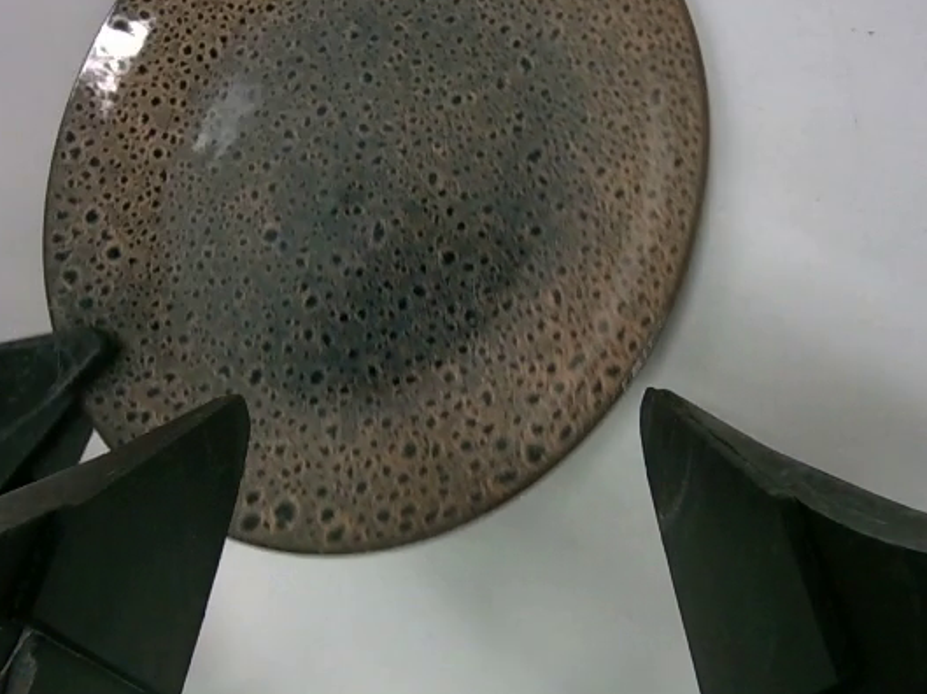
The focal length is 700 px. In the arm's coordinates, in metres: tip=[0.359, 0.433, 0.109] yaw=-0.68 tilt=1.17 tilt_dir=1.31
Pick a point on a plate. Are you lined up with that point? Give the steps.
Plate: at (377, 211)
Where the gripper would land, going straight down: (589, 406)
Gap right in the image ~ -0.064 m
Gap up in the image ~ 0.064 m
Image right, in the arm's axes = (cos(yaw), sin(yaw)) = (cos(-0.68), sin(-0.68)) = (0.778, -0.629)
Image up, in the arm's axes = (-sin(yaw), cos(yaw)) = (0.629, 0.778)
Move = gap right * image right + gap up * image up = -0.064 * (0.778, -0.629) + 0.064 * (0.629, 0.778) = (-0.010, 0.090) m
Target = tip + move = (0.359, 0.433) + (-0.010, 0.090) = (0.349, 0.523) m
Length of the move = sqrt((-0.010)**2 + 0.090**2) = 0.091 m
Lined up (within 0.02 m)? 0.091 >= 0.02, so no
